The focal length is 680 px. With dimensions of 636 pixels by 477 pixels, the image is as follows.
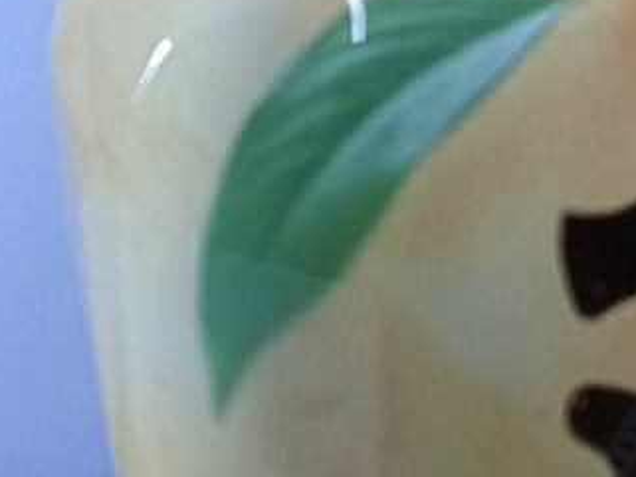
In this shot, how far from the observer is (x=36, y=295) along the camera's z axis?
0.546m

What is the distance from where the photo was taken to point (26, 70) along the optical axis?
53.5 cm

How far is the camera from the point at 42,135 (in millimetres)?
544

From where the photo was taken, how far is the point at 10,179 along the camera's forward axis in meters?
0.533

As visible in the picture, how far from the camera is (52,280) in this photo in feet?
1.809

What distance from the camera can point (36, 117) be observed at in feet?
1.777
